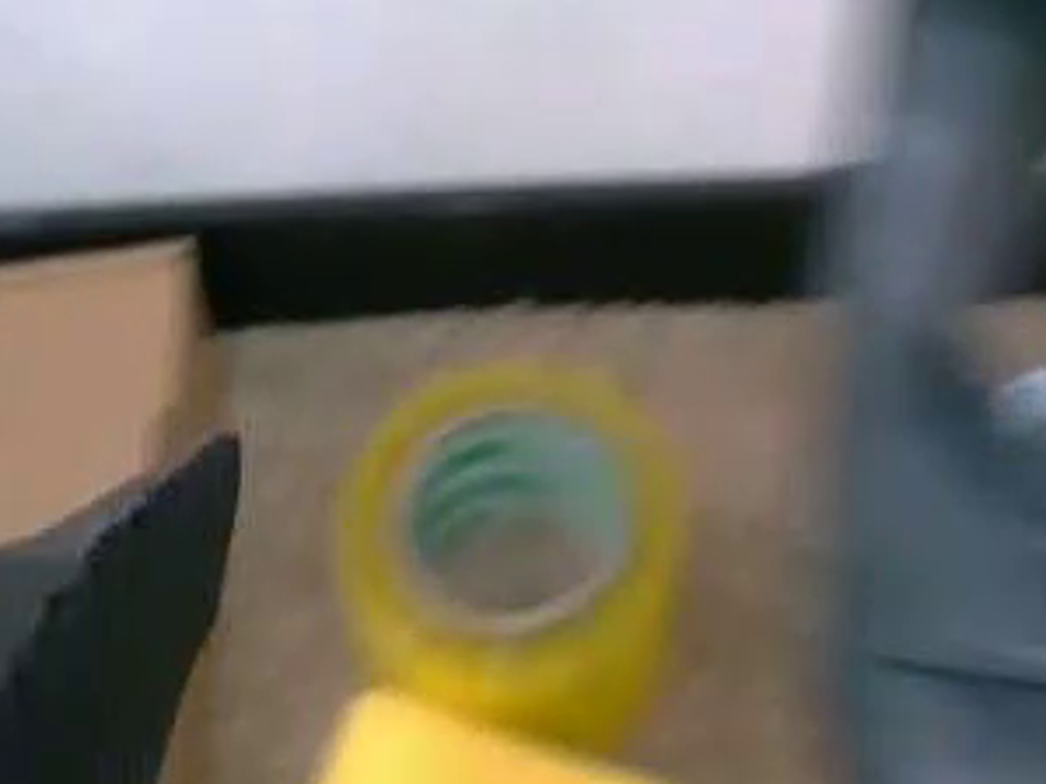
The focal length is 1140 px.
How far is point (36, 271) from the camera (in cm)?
45.7
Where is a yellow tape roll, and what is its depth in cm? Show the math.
Location: (512, 523)
Endpoints: (340, 506), (675, 580)
Size in pixels = √((675 − 340)² + (580 − 506)²) = 343 px
Actual size ≈ 12.4 cm
Depth = focal length × actual size / size in pixels = 1140 × 12.4 / 343 = 41.2 cm
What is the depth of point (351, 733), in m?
0.38
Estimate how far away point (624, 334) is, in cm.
52.4
